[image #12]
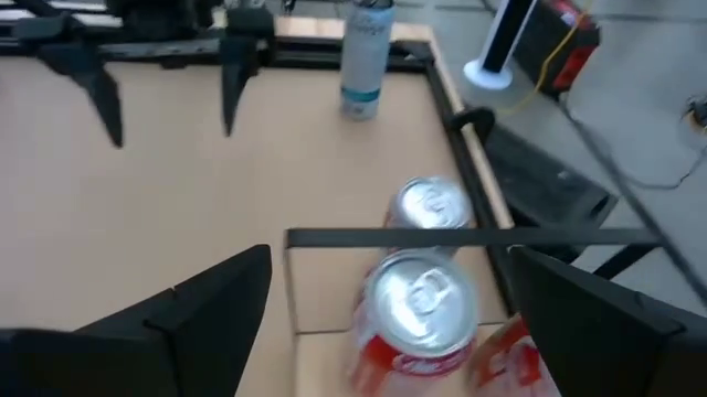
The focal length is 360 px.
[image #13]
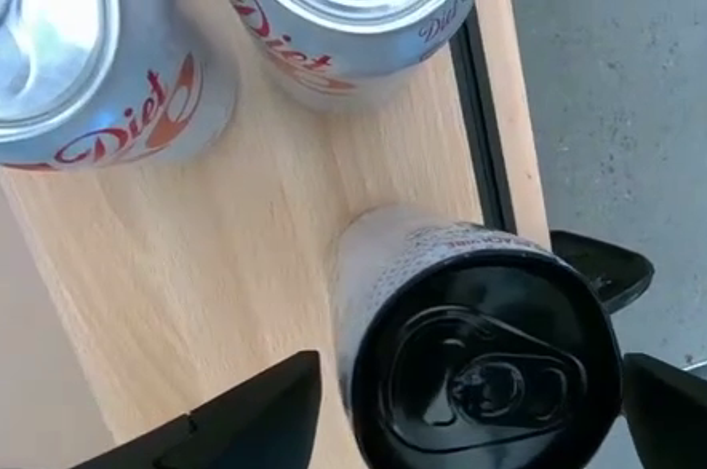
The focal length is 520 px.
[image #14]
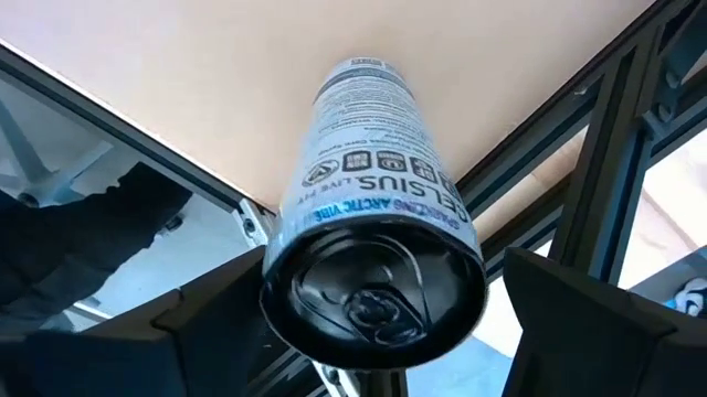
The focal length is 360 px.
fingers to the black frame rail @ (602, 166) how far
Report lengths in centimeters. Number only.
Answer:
11.0
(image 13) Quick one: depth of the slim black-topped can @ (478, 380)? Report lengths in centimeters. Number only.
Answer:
9.5
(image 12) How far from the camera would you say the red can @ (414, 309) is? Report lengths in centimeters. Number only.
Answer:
17.4
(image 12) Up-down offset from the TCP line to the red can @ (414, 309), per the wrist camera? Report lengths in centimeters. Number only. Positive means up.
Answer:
-5.5
